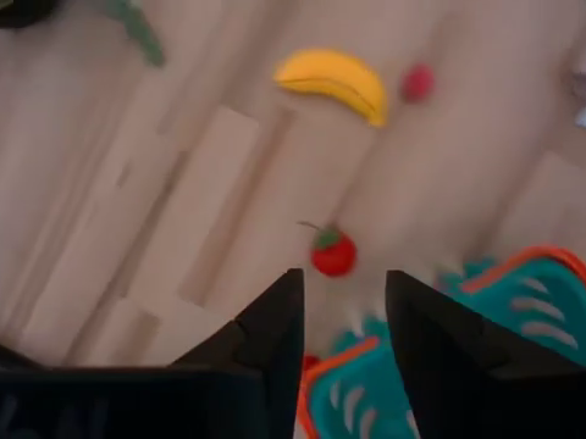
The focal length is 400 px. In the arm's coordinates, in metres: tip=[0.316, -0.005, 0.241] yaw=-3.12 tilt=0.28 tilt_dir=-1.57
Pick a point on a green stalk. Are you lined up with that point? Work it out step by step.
Green stalk: pixel (327, 238)
Where the gripper would land: (320, 225)
Gap right in the image: about 0.006 m
Gap up in the image: about -0.009 m
Image right, in the arm's axes = (cos(yaw), sin(yaw)) = (cos(-3.12), sin(-3.12)) = (-1.000, -0.022)
Image up, in the arm's axes = (-sin(yaw), cos(yaw)) = (0.022, -1.000)
Move = gap right * image right + gap up * image up = 0.006 * (-1.000, -0.022) + (-0.009) * (0.022, -1.000) = (-0.006, 0.009) m
Goal = tip + move = (0.316, -0.005) + (-0.006, 0.009) = (0.310, 0.004) m
Length of the move = sqrt((-0.006)^2 + 0.009^2) = 0.011 m
Lined up (within 0.02 m)? 0.011 < 0.02, so yes
